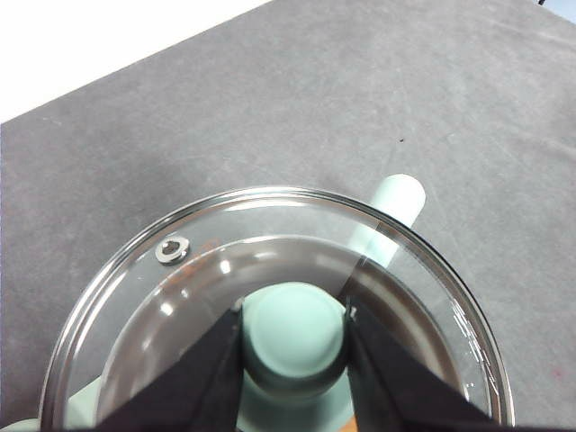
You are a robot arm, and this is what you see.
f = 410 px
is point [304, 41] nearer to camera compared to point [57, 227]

no

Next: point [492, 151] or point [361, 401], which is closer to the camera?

Point [361, 401] is in front.

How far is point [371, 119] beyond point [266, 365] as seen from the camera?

35.5 cm.

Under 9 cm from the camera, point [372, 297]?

no

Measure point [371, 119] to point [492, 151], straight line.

Approximately 13.5 cm.

